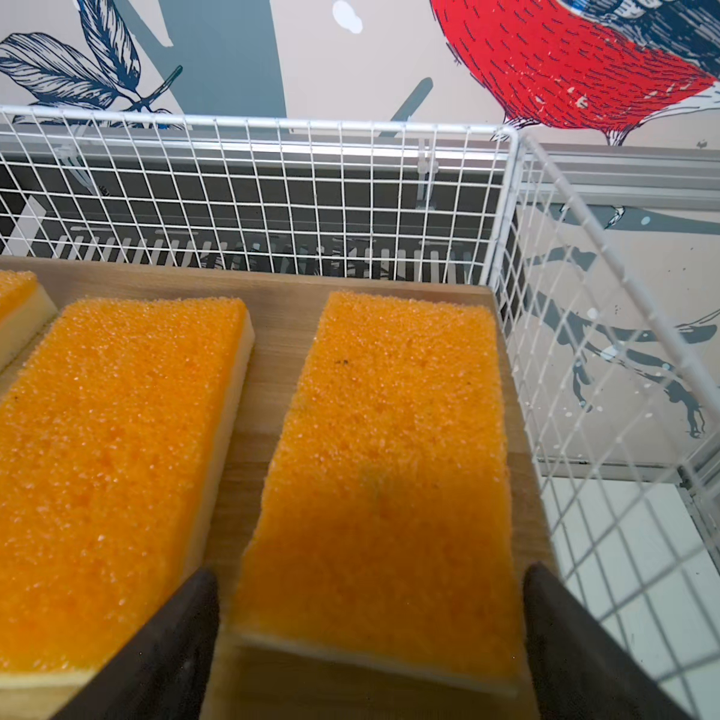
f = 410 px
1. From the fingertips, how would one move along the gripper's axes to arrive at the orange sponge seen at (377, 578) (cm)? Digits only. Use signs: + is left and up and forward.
-0.2, +0.1, +0.1
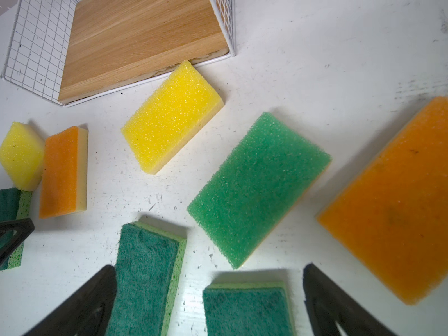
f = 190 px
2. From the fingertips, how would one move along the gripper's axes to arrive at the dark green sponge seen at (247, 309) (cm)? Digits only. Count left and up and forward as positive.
-3.1, -7.5, +2.4
